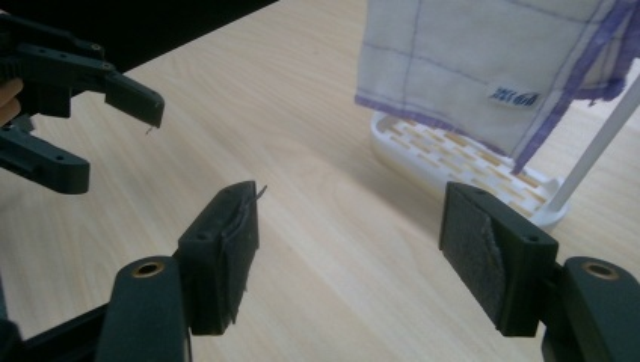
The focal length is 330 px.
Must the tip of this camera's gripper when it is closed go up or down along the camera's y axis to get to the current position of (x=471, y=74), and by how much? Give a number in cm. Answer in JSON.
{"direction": "up", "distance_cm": 6.5}

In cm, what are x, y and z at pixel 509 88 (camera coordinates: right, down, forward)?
(9.9, -4.8, 17.0)

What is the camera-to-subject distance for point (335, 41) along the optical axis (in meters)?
0.45

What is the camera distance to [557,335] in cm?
6.2

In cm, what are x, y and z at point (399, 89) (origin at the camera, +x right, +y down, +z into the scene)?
(5.3, -6.1, 21.8)

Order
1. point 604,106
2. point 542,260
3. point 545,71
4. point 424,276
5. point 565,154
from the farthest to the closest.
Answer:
point 604,106
point 565,154
point 424,276
point 545,71
point 542,260

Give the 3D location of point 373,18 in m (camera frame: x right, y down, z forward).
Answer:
(0.034, -0.102, 0.205)

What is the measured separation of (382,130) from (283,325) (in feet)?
0.61

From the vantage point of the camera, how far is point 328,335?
21.0 centimetres

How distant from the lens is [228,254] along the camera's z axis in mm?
72

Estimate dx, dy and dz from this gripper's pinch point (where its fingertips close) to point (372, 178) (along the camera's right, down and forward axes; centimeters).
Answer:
(3.7, -0.8, 17.5)

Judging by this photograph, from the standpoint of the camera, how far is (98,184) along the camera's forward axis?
32.8 cm

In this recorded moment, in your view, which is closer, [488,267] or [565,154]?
[488,267]

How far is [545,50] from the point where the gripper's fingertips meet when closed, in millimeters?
121

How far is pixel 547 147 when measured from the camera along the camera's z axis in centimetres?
28.4

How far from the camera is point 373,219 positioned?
0.26 metres

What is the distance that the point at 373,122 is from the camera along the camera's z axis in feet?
0.97

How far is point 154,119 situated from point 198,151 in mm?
111

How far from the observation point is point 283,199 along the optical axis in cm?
28.5

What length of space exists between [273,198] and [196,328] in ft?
0.71

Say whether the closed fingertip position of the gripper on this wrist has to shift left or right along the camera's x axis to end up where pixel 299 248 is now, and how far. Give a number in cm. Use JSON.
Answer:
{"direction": "left", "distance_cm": 2.4}

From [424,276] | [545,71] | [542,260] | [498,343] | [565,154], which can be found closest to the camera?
[542,260]

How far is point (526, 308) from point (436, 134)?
0.24m

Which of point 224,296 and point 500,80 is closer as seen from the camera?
point 224,296

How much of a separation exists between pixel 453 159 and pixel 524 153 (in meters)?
0.10

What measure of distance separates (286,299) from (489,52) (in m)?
0.20
